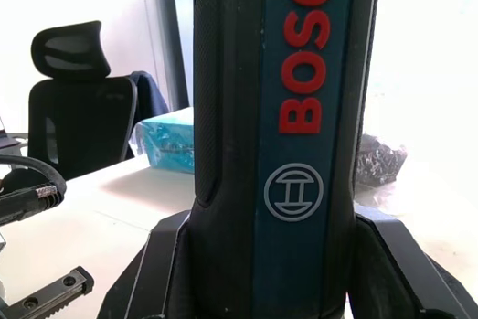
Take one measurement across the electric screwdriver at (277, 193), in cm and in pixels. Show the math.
Actual size ≈ 3.2 cm
Endpoints: (195, 192), (352, 195)
Size in pixels = √((352 - 195)² + (195 - 192)²) = 157 px
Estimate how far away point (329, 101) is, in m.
0.063
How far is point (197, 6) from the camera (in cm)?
6.6
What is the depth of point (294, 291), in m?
0.074
